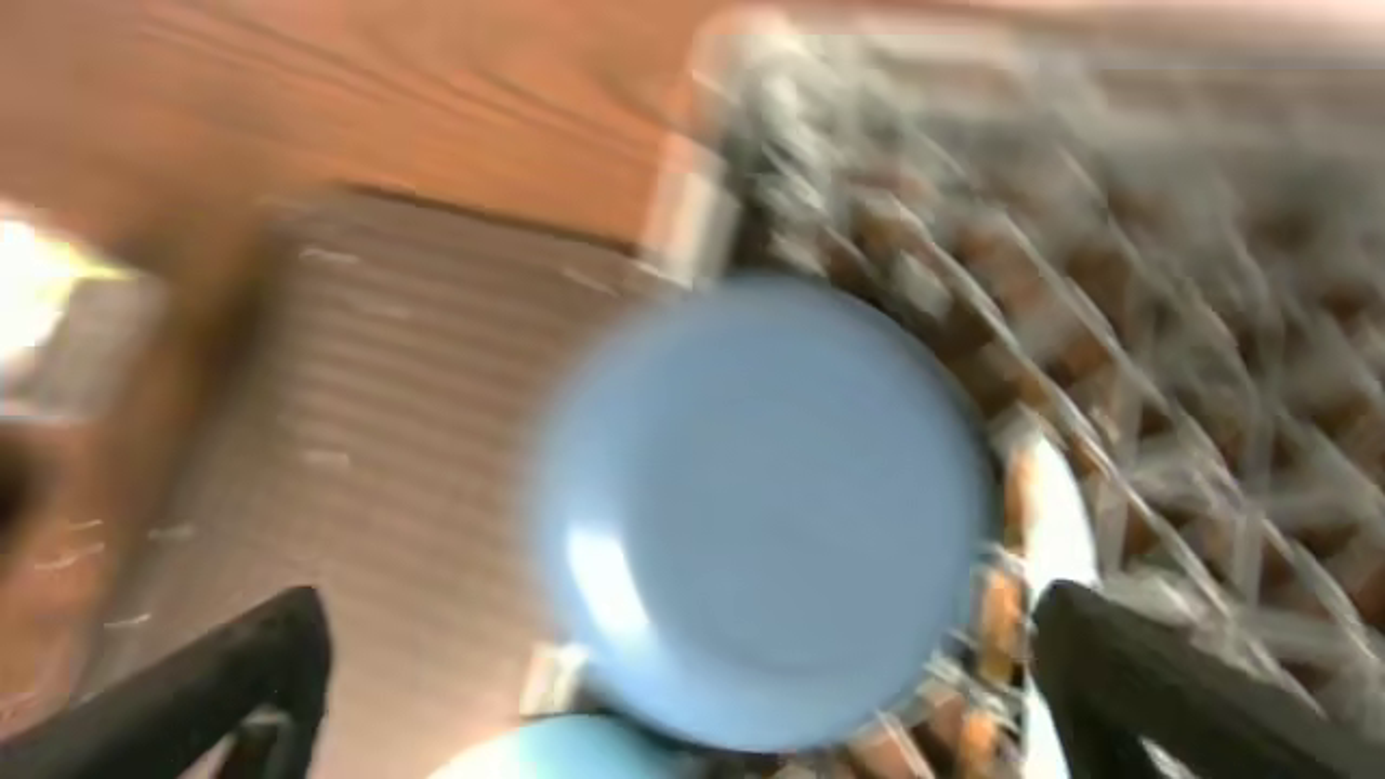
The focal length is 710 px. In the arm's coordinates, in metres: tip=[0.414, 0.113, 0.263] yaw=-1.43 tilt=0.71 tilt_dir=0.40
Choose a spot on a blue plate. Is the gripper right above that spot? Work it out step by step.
Blue plate: pixel (767, 496)
Where the gripper would land: (785, 596)
Offset right in the picture ≈ -0.005 m
Offset up in the picture ≈ 0.035 m
Picture right, in the arm's axes = (cos(yaw), sin(yaw)) = (cos(-1.43), sin(-1.43)) = (0.140, -0.990)
Picture up, in the arm's axes = (-sin(yaw), cos(yaw)) = (0.990, 0.140)
Move = offset right × picture right + offset up × picture up = -0.005 × (0.140, -0.990) + 0.035 × (0.990, 0.140) = (0.034, 0.010) m
New position = tip + move = (0.414, 0.113) + (0.034, 0.010) = (0.448, 0.123) m
Distance to move = √(0.034² + 0.010²) = 0.035 m
Lined up (within 0.02 m)? 0.035 ≥ 0.02, so no
